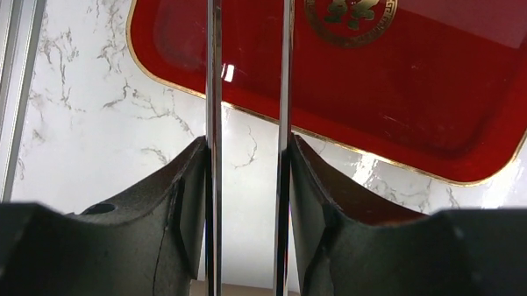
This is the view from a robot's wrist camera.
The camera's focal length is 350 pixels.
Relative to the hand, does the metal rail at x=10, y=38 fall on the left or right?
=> left
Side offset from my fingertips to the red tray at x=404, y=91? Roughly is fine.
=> 4in right
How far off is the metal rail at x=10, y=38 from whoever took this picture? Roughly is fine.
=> 9in
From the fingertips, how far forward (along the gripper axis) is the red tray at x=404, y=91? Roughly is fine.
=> 2in
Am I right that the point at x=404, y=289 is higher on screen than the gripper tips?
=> no
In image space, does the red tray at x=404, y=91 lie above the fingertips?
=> yes
